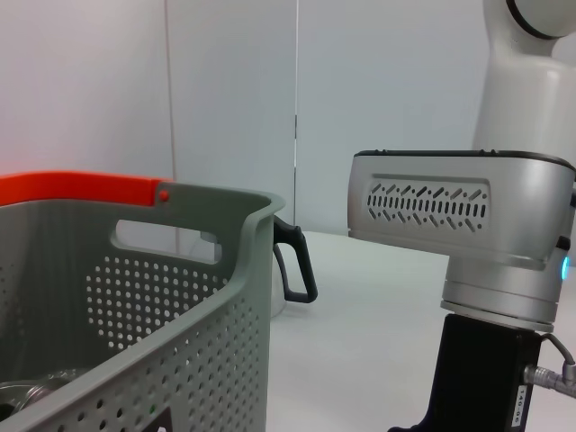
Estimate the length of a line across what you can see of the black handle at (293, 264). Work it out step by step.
Real size ≈ 10.2 cm
Edges: (283, 221), (303, 303)
Size in pixels = √((303 − 283)² + (303 − 221)²) = 84 px
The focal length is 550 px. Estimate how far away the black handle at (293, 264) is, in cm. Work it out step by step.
Depth = focal length × real size / size in pixels = 550 × 10.2 / 84 = 66.8 cm
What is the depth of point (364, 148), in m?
0.932
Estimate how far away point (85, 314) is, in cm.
49.3
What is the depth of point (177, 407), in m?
0.283
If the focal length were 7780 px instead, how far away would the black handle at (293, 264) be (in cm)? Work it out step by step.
Depth = focal length × real size / size in pixels = 7780 × 10.2 / 84 = 944.7 cm
